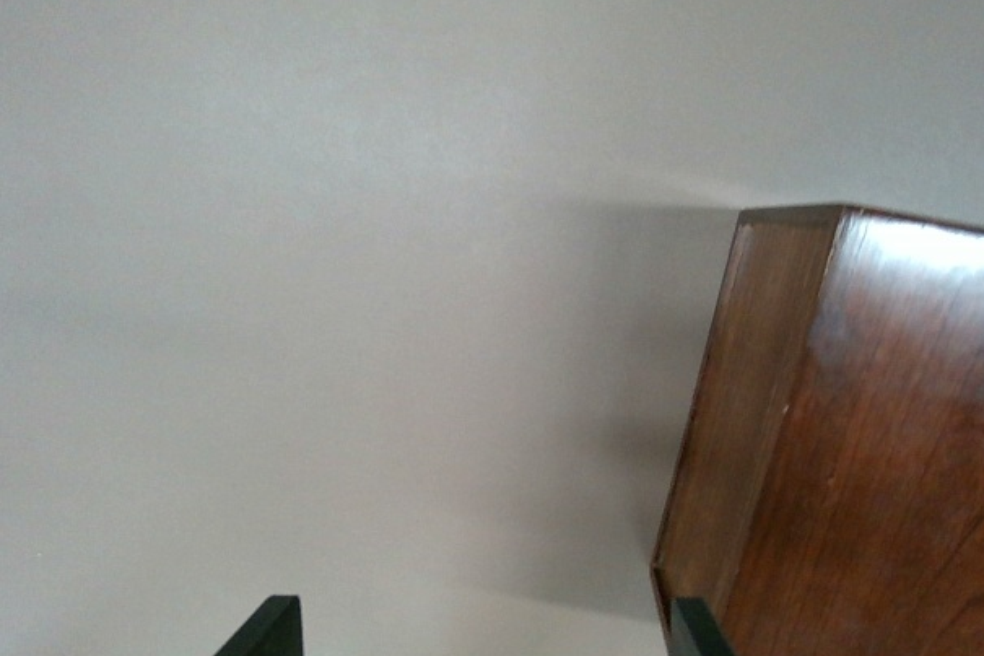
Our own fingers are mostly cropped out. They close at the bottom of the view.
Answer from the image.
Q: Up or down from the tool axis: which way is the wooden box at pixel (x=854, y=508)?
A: Down.
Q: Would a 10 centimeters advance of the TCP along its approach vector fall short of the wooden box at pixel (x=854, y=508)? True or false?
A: True.
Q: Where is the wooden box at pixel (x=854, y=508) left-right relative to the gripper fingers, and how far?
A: Right: 20.4 centimeters.
